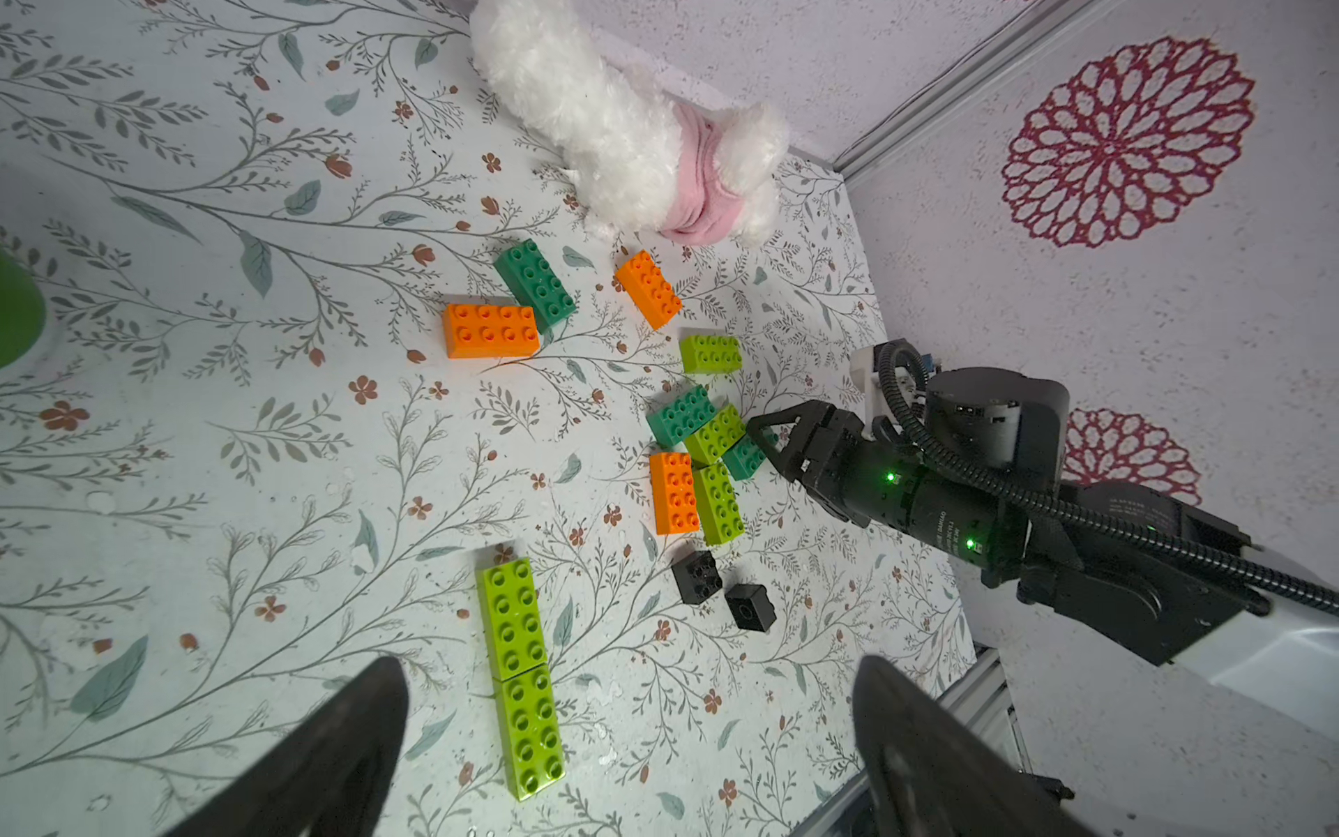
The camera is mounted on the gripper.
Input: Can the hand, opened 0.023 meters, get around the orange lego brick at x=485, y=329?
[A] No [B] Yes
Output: [A] No
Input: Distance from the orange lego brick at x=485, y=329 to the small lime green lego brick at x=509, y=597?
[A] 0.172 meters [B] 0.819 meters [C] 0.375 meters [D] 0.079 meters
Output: [A] 0.172 meters
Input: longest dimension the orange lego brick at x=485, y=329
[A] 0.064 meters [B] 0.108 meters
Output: [A] 0.064 meters
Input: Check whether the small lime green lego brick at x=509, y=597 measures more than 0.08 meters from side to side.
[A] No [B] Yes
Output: [A] No
